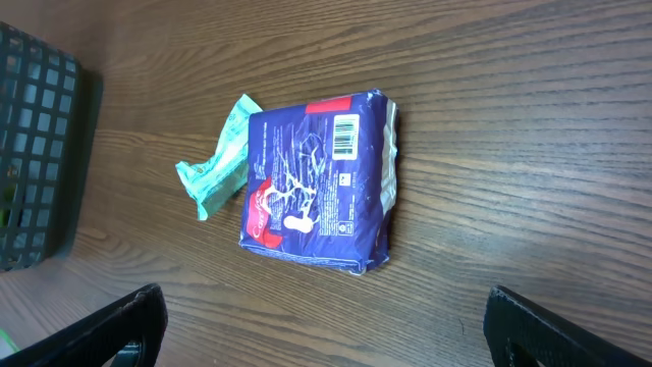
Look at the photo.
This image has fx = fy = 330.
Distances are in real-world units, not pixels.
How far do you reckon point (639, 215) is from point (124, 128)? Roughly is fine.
The straight-line distance between point (639, 215) and point (124, 128) is 606mm.
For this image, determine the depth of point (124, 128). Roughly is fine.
Measured from the camera, point (124, 128) is 518mm away.
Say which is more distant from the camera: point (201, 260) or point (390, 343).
Out of point (201, 260) and point (390, 343), the one further from the camera is point (201, 260).
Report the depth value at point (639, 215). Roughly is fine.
Measured from the camera, point (639, 215) is 197mm away.
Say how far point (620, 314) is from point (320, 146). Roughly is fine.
The real-world distance between point (620, 314) and point (320, 146) is approximately 215mm.
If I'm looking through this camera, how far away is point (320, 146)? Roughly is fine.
The photo places point (320, 146) at a depth of 247mm.
